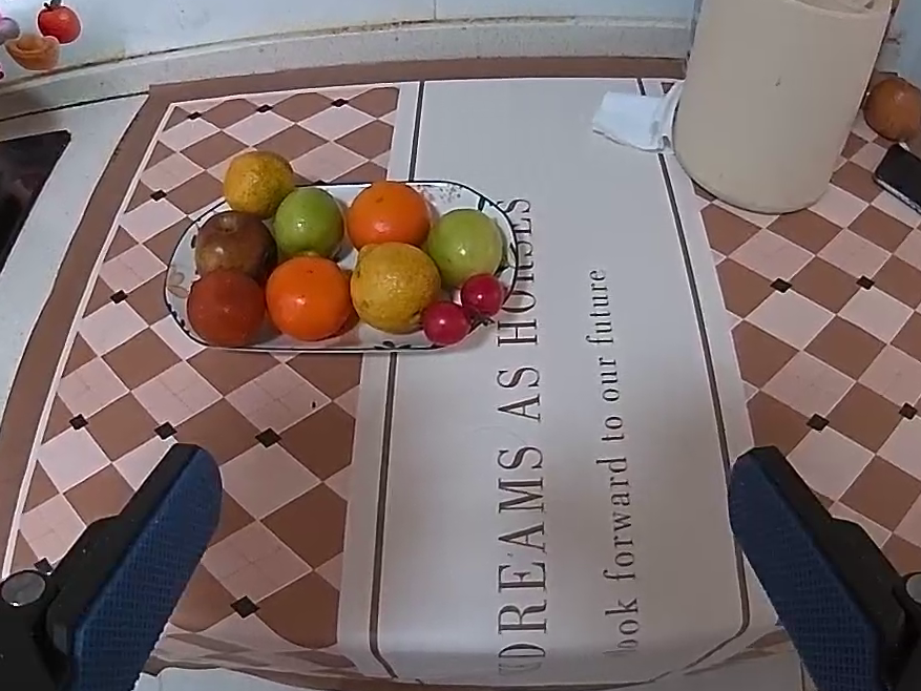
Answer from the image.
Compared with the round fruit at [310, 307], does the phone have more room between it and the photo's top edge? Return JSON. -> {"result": "no"}
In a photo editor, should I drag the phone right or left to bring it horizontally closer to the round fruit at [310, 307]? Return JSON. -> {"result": "left"}
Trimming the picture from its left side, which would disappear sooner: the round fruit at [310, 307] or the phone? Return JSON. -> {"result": "the round fruit"}
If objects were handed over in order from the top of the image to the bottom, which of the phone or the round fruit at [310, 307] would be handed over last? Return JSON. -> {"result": "the round fruit"}
